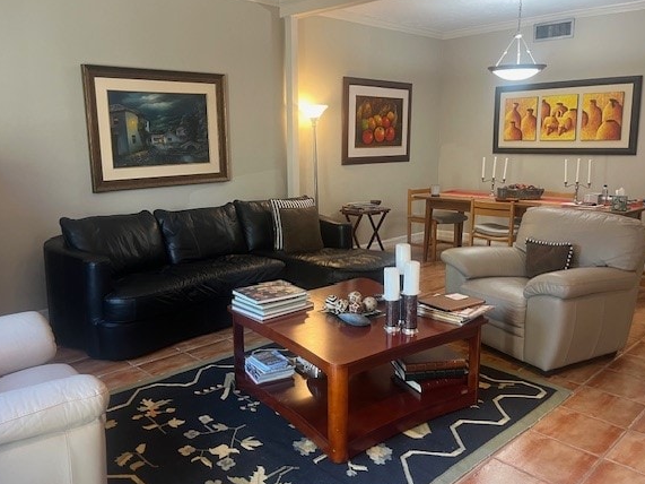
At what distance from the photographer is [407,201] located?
6480mm

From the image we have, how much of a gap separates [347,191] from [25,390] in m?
4.60

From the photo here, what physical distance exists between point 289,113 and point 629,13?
11.3 ft

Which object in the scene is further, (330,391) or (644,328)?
(644,328)

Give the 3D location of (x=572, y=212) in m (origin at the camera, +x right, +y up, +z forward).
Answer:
(1.64, 0.20, 3.53)

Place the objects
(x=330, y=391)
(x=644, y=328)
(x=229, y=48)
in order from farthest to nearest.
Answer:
(x=229, y=48) > (x=644, y=328) > (x=330, y=391)

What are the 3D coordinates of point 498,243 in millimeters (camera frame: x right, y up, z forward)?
(2041, -19, 6208)

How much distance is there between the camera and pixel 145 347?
334 centimetres

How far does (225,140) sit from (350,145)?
1653 mm

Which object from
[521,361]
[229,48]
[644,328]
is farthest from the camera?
[229,48]

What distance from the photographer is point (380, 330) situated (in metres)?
2.48

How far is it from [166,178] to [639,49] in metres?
4.65

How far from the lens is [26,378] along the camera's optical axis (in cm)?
200

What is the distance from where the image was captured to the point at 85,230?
356cm

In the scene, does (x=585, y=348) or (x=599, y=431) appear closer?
(x=599, y=431)

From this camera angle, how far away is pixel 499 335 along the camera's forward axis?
319 cm

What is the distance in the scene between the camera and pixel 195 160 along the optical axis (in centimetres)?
451

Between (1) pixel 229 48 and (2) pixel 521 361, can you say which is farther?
(1) pixel 229 48

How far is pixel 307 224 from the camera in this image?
4518 mm

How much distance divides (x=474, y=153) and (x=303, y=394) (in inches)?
192

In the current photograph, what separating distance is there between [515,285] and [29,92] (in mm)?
3392

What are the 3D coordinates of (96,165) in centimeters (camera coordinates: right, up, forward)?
(-167, 56, 392)

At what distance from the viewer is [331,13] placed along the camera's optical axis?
534 centimetres
